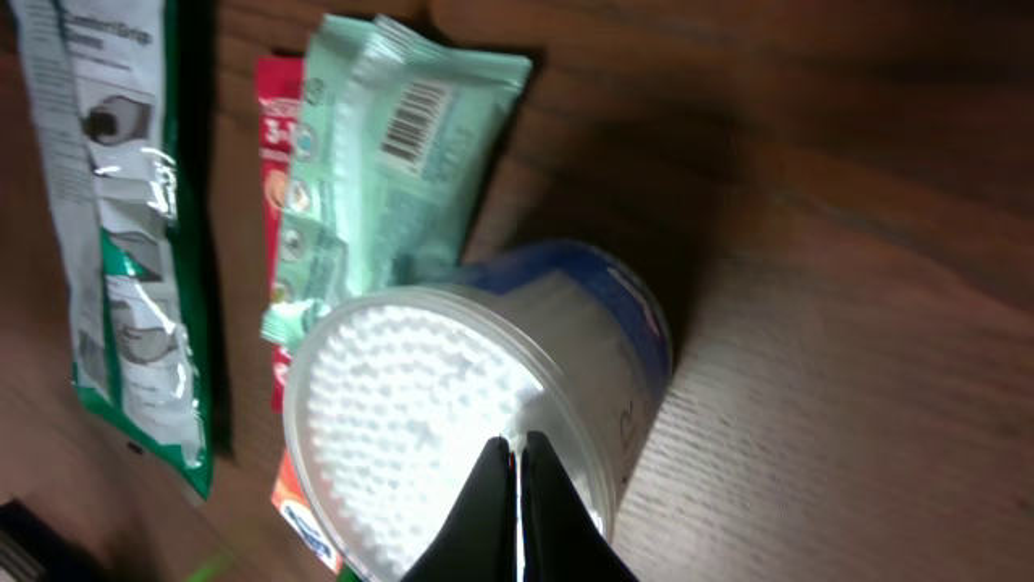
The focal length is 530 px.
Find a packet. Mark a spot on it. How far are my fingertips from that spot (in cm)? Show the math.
Where the fingertips would meet: at (511, 481), depth ≈ 9.5 cm
Packet: at (404, 118), depth ≈ 15.9 cm
Ahead = object depth − fingertip depth = 15.9 − 9.5 = 6.4 cm
Right of the fingertips ≈ -3.2 cm
Down from the fingertips ≈ -8.6 cm
Total distance = √(ahead² + right² + down²) = √(6.4² + (-3.2)² + (-8.6)²) = 11.2 cm
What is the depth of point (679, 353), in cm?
16.1
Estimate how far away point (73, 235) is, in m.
0.287
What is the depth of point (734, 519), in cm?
16.6
